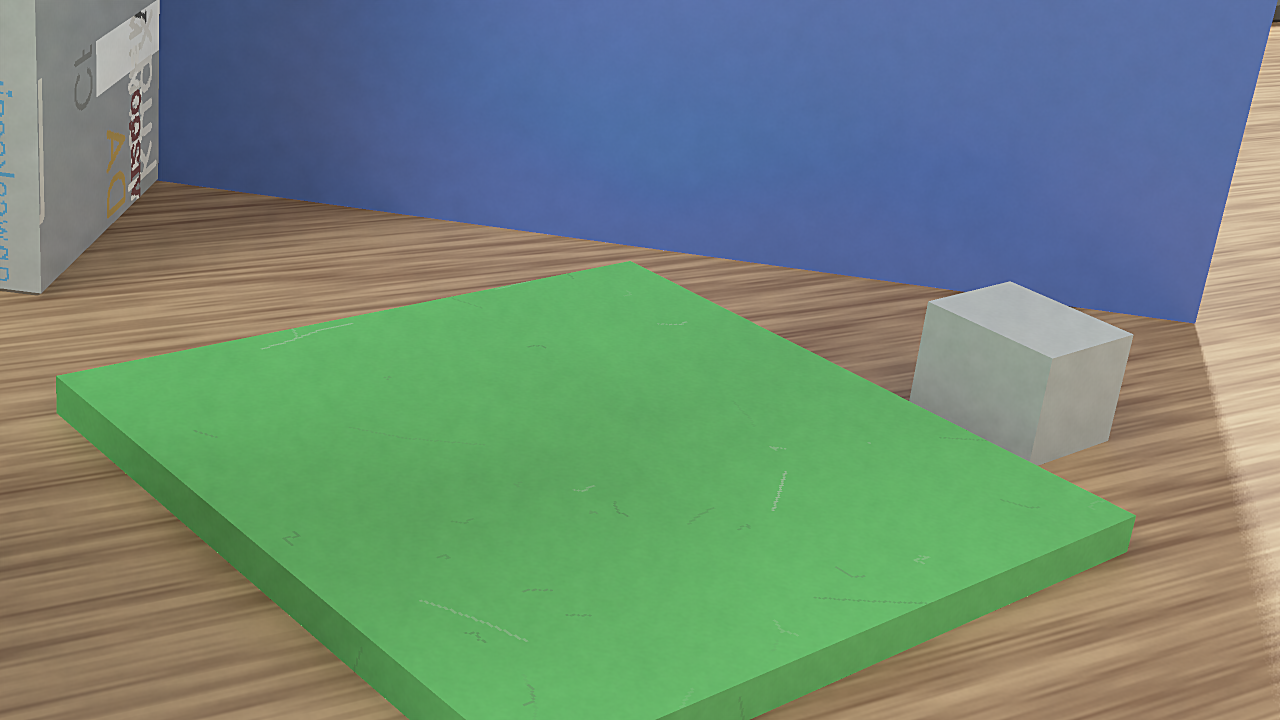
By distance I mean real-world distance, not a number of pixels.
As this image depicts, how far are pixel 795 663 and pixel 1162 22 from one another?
6.35 inches

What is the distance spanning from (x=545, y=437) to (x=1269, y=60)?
391 millimetres

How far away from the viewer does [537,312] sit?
0.285m

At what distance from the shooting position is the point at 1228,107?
0.315 meters

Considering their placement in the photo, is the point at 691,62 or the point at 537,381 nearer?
the point at 537,381

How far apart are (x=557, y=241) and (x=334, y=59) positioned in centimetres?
5.2

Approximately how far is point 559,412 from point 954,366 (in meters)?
0.063

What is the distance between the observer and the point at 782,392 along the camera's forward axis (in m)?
0.267

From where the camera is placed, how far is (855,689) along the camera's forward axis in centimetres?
20.6

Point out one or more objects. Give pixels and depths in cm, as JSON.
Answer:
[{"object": "tile", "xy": [585, 500], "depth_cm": 22.9}]

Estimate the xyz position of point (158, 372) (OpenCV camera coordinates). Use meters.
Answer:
(-0.067, 0.002, 0.249)

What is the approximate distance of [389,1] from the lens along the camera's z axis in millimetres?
321

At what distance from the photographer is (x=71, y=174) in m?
0.289

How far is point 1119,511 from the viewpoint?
243mm

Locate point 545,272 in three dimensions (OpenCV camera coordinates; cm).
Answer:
(-1.7, -1.6, 31.8)

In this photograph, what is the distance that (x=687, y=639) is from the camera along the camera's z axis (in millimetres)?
201

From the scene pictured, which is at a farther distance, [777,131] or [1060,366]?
[777,131]

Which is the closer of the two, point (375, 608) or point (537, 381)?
point (375, 608)
